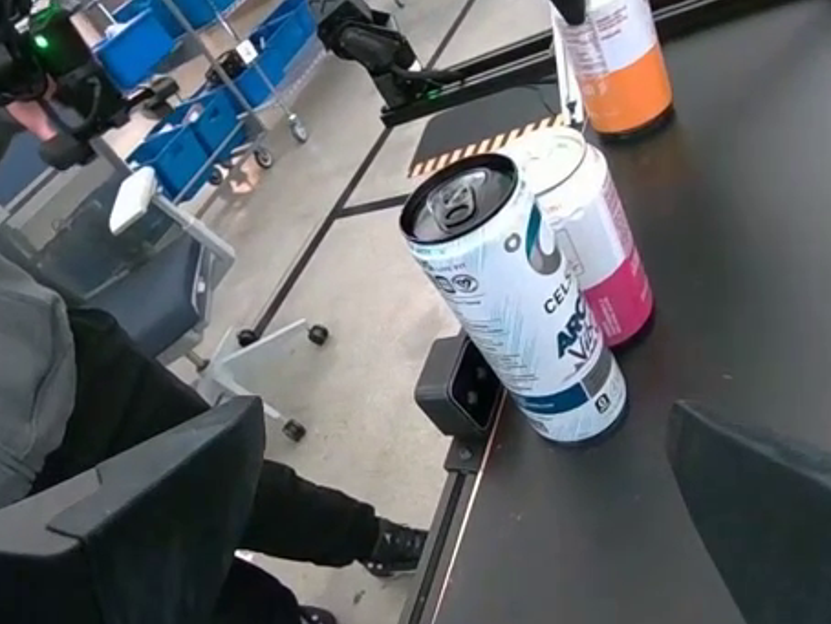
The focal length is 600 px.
Scanning the photo from top to bottom, which of the orange can at <612, 44> or the pink-sided can at <562, 165> would you reach last? the pink-sided can
If they were matching objects, which would take up more pixels in this wrist-camera shot, the orange can at <612, 44> or the white-and-blue can at <480, 238>? the white-and-blue can
If the orange can at <612, 44> and the pink-sided can at <562, 165> were slid sideways until both sat on one line of sight from the camera, which would block the view of the other, the orange can at <612, 44> or the pink-sided can at <562, 165>? the pink-sided can
If someone said the white-and-blue can at <480, 238> is to the right of the orange can at <612, 44> in this photo, would they be right? no
If this photo were rotated a quarter turn anticlockwise, which part would the orange can at <612, 44> end up in, bottom or top? top
If you slide a sheet of paper up over the printed photo from its bottom edge, which of the white-and-blue can at <480, 238> or the orange can at <612, 44> gets hidden first? the white-and-blue can
